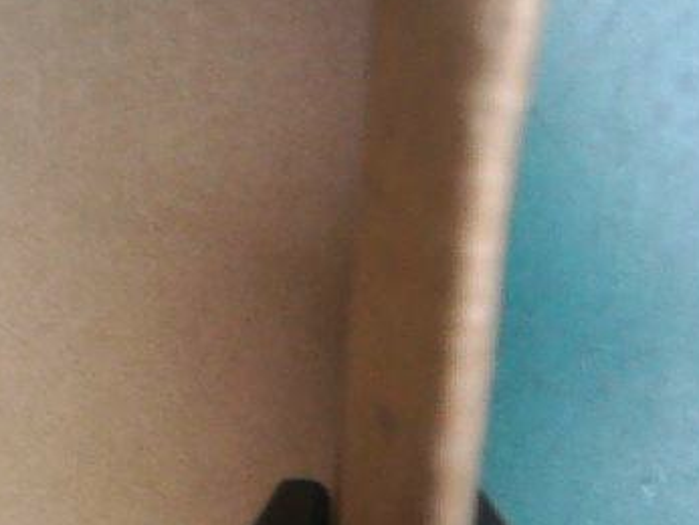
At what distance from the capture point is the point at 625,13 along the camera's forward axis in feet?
0.579

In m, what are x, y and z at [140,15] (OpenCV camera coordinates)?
(-0.038, -0.046, 0.187)

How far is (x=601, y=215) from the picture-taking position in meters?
0.183

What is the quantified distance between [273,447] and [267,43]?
77mm

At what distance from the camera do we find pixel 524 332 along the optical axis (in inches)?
7.42

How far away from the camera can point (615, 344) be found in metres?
0.186

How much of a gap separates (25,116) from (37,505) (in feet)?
0.259

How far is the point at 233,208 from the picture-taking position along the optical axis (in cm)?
19.0

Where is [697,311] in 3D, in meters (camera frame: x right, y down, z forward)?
(0.064, 0.009, 0.183)

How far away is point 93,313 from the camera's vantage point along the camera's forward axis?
0.647 feet

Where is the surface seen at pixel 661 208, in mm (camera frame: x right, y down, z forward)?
(57, -10, 181)

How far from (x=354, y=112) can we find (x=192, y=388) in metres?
0.063

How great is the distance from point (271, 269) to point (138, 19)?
52 mm

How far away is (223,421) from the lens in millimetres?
197

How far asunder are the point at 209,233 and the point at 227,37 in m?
0.036

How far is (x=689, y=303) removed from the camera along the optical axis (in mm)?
183

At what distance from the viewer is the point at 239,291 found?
0.630 feet

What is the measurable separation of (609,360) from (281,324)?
6.2cm
